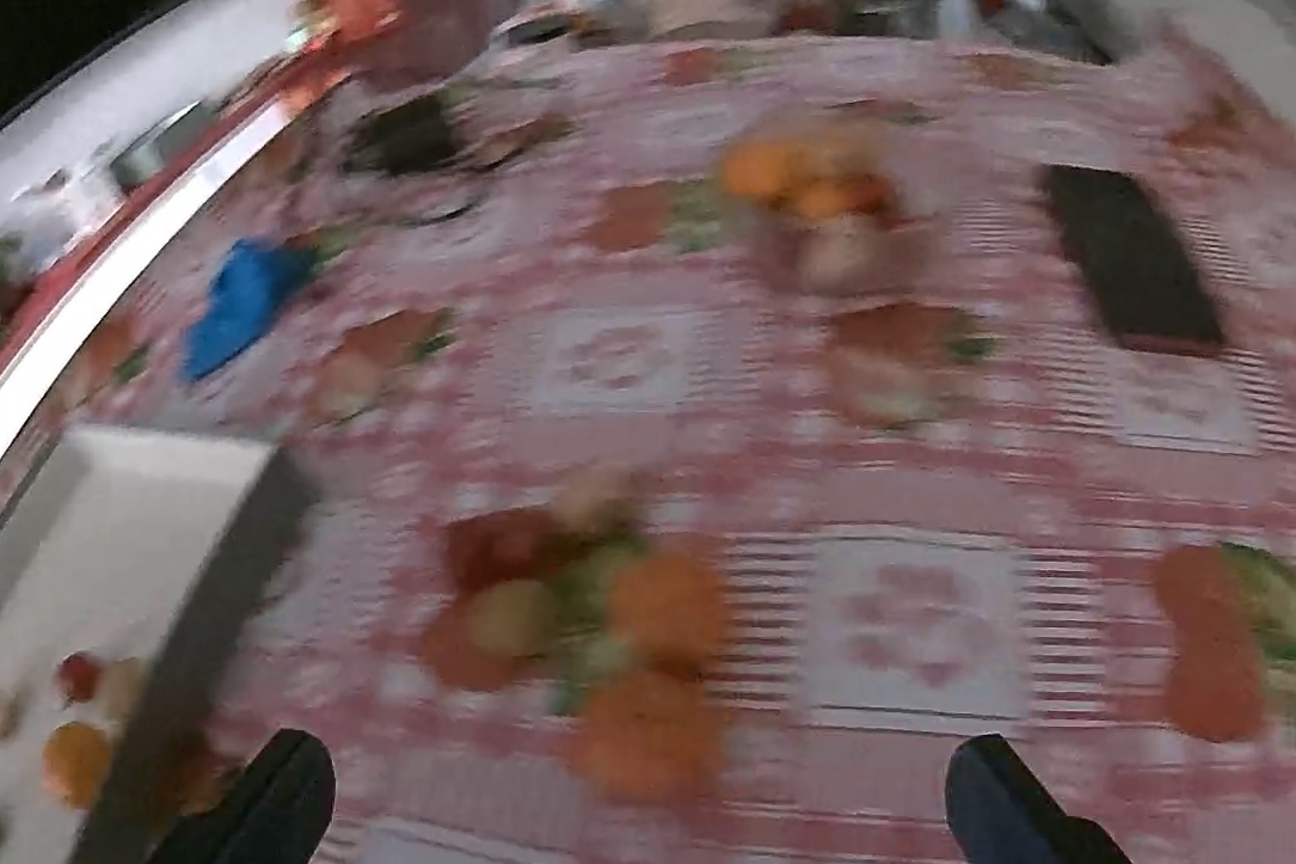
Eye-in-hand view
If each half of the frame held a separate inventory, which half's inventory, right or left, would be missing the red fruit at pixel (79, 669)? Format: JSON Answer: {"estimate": "right"}
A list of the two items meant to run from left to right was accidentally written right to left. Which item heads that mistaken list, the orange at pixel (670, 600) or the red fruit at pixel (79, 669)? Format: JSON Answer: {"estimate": "the orange"}
